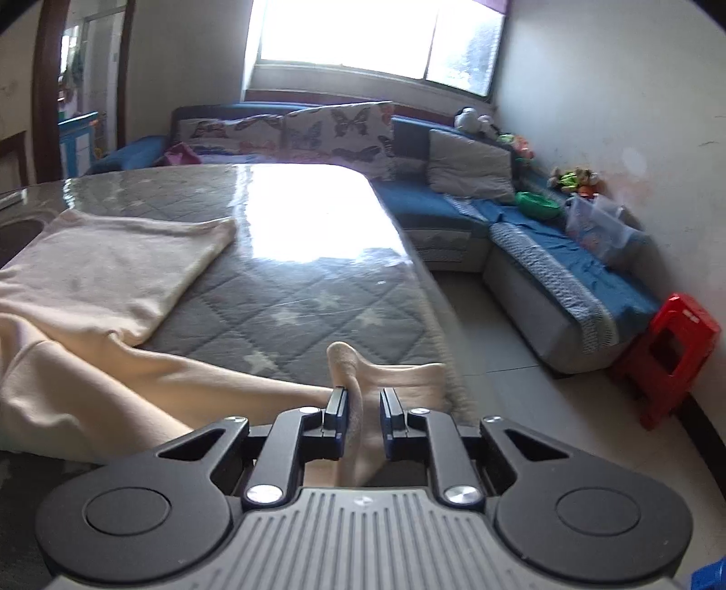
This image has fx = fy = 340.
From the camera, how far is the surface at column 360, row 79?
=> 216 cm.
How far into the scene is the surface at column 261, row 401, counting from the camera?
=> Maybe 15 cm.
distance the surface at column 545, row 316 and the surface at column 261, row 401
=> It comes to 134 cm.
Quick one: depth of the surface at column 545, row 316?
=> 123 cm from the camera.
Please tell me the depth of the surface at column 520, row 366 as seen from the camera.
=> I'd say 125 cm.
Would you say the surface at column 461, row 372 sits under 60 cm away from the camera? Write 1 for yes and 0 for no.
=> 1
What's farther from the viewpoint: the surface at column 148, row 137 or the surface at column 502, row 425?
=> That would be the surface at column 148, row 137.
